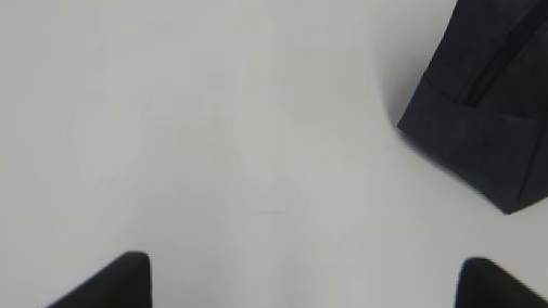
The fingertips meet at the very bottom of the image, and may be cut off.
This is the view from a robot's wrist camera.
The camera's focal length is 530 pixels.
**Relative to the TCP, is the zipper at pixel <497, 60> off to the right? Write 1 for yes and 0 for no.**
1

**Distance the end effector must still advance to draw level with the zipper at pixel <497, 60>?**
Roughly 221mm.

